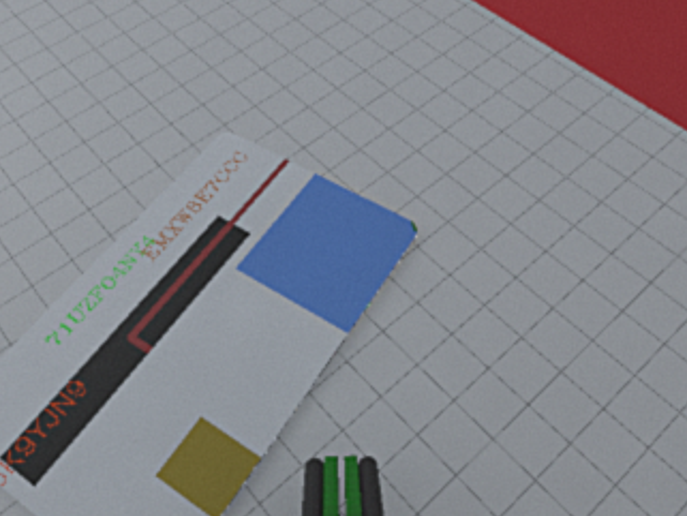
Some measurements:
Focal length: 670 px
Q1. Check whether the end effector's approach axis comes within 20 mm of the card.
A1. Nope.

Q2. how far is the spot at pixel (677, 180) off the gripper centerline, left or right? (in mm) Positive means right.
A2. +75

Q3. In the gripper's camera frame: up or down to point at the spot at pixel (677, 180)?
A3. up

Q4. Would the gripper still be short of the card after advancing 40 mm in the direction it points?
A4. Nope.

